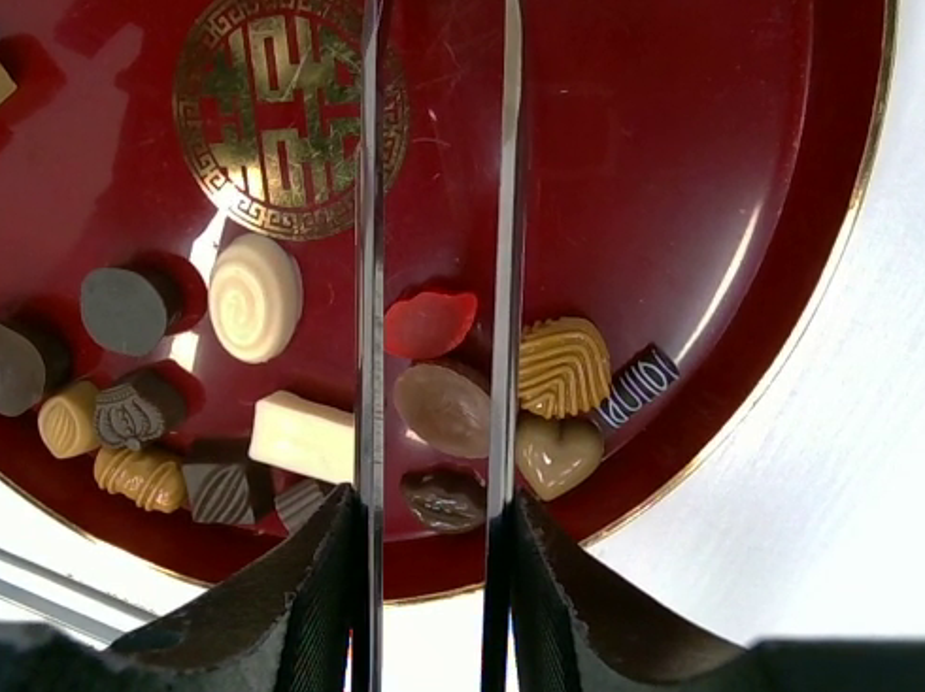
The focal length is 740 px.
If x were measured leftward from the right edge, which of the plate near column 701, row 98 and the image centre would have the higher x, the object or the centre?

the centre

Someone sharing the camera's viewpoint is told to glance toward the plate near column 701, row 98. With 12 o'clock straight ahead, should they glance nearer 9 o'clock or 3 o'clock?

3 o'clock

